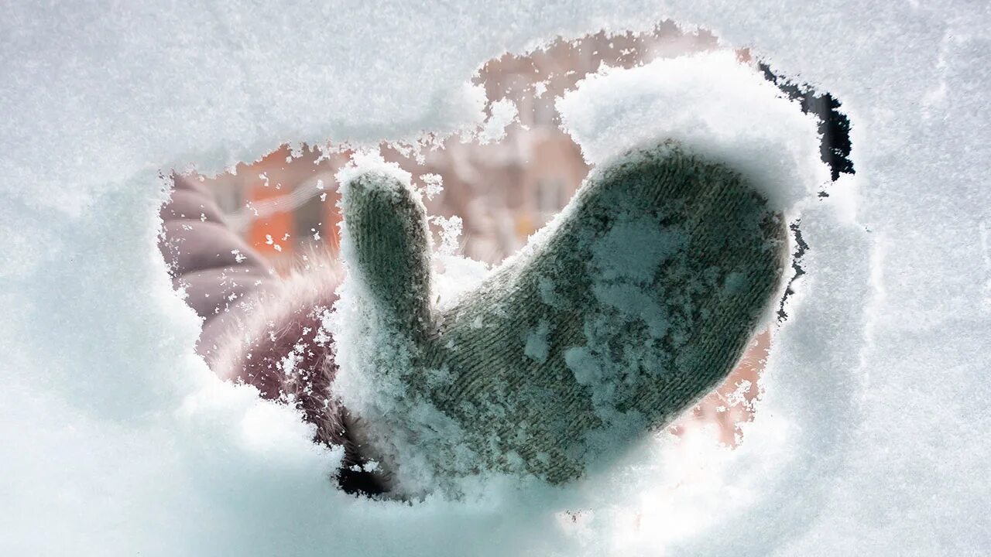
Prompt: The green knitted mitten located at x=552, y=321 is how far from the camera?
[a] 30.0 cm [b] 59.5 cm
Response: [a] 30.0 cm

